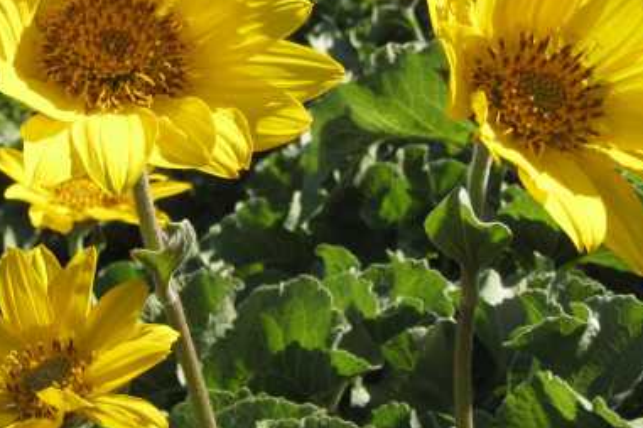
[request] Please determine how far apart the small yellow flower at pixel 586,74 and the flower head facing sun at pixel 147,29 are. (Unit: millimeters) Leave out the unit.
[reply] 89
